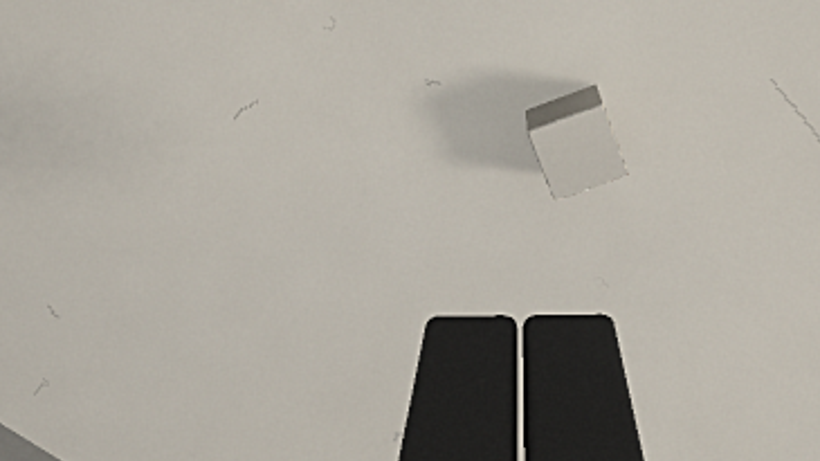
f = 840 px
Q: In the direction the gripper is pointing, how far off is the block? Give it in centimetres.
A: about 5.2 cm
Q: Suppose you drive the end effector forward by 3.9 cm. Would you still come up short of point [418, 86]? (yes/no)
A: yes
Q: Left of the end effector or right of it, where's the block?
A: right
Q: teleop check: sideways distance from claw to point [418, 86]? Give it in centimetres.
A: 2.2 cm to the left
